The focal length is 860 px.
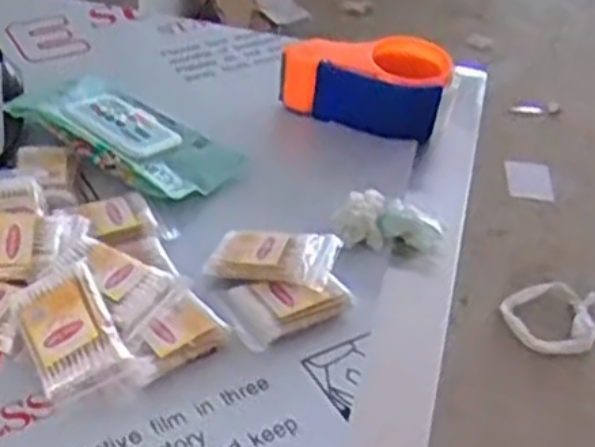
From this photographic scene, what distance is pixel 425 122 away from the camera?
80.9cm

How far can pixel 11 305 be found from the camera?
56.5 centimetres

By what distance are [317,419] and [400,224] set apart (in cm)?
19.0

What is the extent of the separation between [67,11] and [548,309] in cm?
80.7

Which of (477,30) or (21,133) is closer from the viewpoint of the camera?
(21,133)

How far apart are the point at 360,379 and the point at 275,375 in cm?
5.8

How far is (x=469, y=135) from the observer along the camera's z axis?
844 mm

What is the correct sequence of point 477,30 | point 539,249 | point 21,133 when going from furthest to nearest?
point 477,30
point 539,249
point 21,133

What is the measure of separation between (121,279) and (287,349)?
12.4cm

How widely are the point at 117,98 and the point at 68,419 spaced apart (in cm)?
33.7

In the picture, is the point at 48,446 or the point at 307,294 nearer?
the point at 48,446

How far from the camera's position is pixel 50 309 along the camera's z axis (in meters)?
0.556

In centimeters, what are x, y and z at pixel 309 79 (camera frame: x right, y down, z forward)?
(1.1, -13.3, 79.6)

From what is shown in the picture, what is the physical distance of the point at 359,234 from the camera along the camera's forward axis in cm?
67.3

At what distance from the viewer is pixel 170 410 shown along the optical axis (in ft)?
1.794

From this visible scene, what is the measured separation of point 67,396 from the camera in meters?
0.548

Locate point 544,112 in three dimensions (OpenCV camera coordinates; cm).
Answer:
(51.3, -23.2, 181.7)

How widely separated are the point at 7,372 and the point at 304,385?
0.197m

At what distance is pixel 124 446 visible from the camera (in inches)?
20.66

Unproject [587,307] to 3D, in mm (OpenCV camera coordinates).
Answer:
(432, 126, 1300)

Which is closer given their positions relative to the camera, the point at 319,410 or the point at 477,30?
the point at 319,410

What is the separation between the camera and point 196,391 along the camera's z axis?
560 mm

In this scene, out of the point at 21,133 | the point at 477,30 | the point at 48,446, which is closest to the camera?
the point at 48,446
